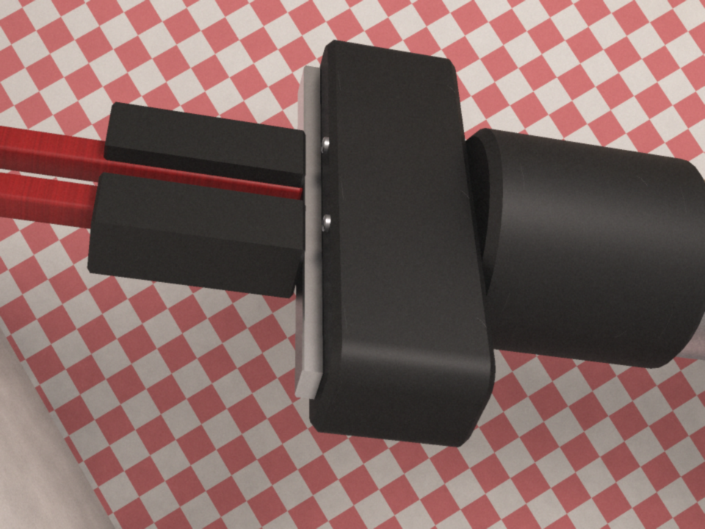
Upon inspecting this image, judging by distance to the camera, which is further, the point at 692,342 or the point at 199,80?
the point at 199,80

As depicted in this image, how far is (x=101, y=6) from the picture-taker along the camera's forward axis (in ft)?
1.665

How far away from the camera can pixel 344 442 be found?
0.483 m

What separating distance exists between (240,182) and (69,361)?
0.161 meters

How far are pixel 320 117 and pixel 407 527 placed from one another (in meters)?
0.181

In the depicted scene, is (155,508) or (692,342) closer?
(692,342)

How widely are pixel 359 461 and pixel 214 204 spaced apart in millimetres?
174

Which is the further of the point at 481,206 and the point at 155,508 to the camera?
the point at 155,508

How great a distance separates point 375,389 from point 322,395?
0.015 m

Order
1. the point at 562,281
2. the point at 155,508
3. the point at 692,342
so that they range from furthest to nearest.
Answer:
the point at 155,508 > the point at 692,342 > the point at 562,281

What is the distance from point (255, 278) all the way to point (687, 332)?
0.130 m

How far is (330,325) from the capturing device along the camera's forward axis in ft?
1.045

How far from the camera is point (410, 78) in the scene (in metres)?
0.393

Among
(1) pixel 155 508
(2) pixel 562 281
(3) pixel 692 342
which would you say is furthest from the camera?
(1) pixel 155 508

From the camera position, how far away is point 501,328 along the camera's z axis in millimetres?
355

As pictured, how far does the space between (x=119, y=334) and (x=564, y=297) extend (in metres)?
0.211

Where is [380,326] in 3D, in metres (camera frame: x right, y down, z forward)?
(0.007, 0.016, 0.316)

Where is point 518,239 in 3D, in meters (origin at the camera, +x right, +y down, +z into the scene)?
(0.048, -0.007, 0.342)

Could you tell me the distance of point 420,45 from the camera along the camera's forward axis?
20.03 inches

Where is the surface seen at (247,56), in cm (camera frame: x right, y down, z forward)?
(-4.4, -8.8, 50.6)

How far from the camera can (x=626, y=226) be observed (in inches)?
13.70

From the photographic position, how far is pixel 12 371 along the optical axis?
0.459 m

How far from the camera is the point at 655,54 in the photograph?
51.1 centimetres
